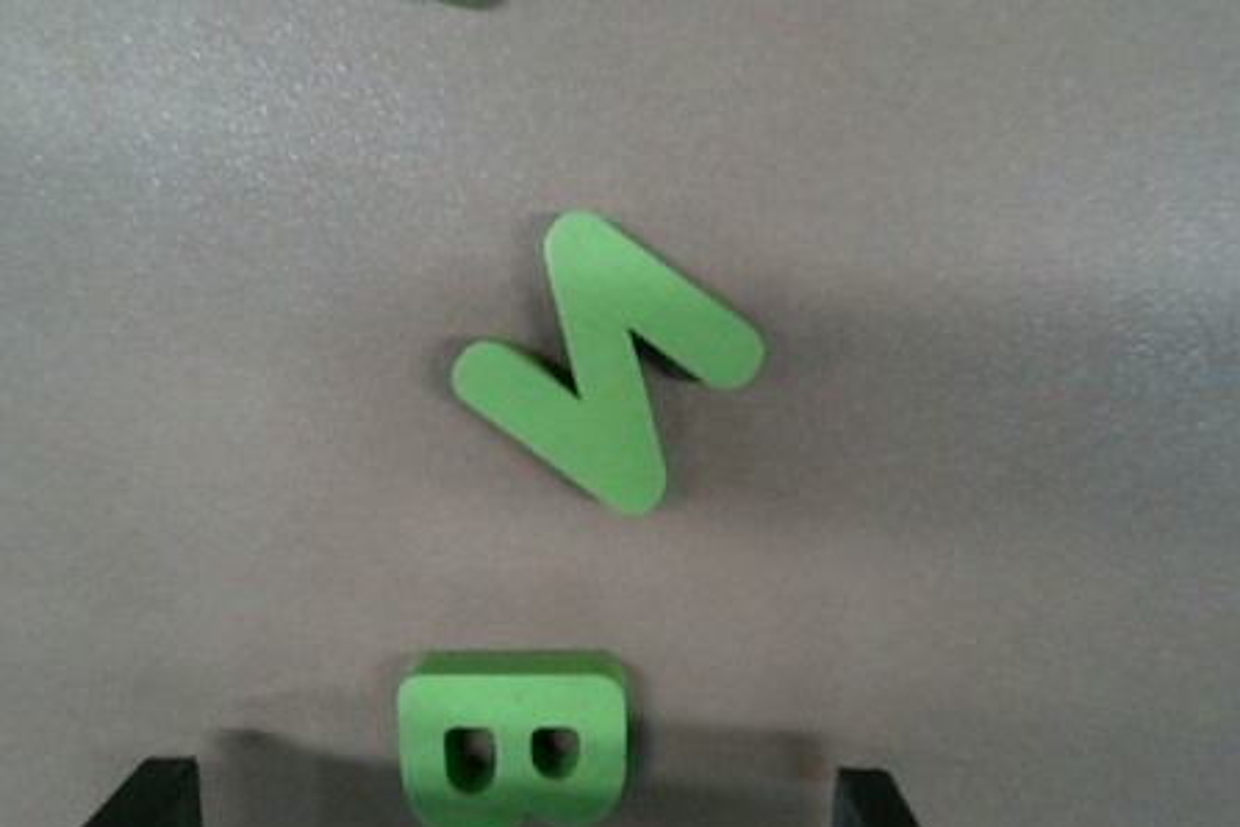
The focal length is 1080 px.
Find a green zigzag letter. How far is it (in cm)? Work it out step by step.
Pixel: (606, 392)
Endpoints: (539, 459), (675, 270)
Size in the image = sqrt((675 - 539)^2 + (459 - 270)^2) = 233 px
True size ≈ 3.0 cm
Depth = focal length * true size / size in the image = 1080 * 3.0 / 233 = 13.9 cm
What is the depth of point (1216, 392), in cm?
14.3
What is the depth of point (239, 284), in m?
0.145
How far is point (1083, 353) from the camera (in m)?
0.143
